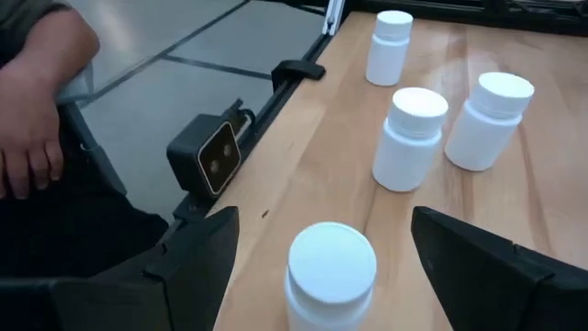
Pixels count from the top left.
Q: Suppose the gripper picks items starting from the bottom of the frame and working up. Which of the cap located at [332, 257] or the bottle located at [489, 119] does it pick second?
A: the bottle
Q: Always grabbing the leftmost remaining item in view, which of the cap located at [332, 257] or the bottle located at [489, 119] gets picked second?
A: the bottle
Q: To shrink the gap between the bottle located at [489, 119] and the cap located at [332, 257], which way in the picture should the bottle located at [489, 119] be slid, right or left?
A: left
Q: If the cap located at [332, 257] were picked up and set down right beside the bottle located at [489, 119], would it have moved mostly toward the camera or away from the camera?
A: away from the camera
